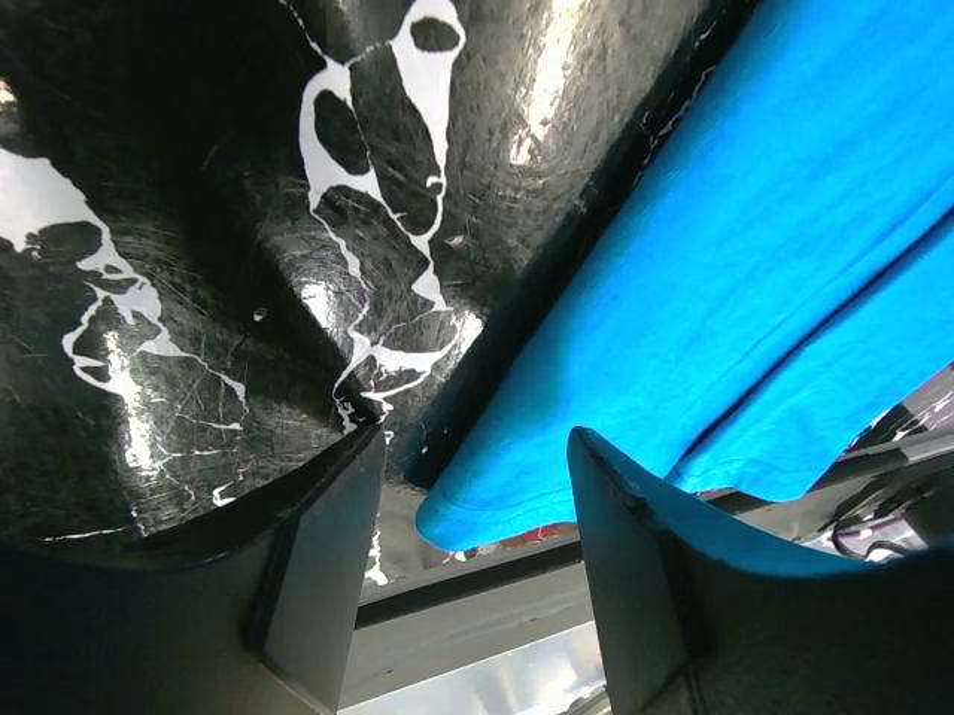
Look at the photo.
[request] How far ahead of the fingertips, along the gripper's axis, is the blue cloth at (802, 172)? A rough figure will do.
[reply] 3 centimetres
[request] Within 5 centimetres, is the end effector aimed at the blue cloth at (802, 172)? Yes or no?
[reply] no
